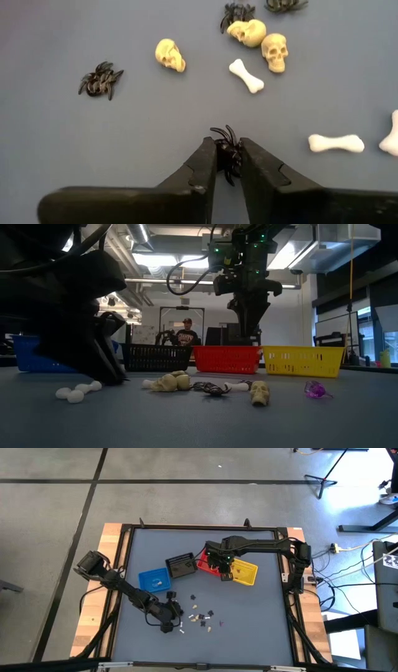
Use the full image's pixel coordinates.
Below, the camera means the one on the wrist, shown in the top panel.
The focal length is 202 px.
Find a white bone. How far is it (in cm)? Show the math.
Location: (246, 75)
Opposite edges: (232, 62), (259, 89)
Size in pixels = √((259 - 232)² + (89 - 62)²) = 38 px
Actual size ≈ 2.4 cm
Depth = focal length × actual size / size in pixels = 202 × 2.4 / 38 = 12.8 cm
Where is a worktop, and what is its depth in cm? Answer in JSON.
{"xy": [93, 143], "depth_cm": 12.2}
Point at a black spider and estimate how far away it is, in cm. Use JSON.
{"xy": [227, 155], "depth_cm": 10.7}
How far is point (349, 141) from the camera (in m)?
0.104
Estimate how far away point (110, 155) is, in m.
0.118
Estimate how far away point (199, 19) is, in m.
0.150
